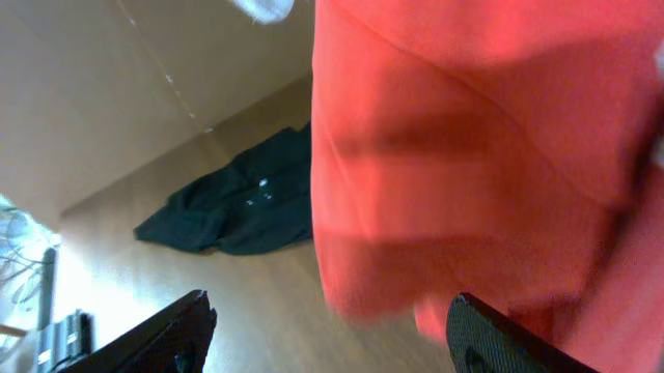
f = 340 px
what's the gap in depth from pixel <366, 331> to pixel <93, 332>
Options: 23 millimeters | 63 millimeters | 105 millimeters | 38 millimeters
105 millimeters
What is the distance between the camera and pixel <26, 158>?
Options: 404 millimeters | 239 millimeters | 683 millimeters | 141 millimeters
683 millimeters
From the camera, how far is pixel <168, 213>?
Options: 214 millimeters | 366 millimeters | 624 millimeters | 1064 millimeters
624 millimeters
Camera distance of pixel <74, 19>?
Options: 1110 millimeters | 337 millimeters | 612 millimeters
612 millimeters
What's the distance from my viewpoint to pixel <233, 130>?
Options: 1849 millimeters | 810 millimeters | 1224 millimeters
810 millimeters
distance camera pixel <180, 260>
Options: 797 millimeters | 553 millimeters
553 millimeters
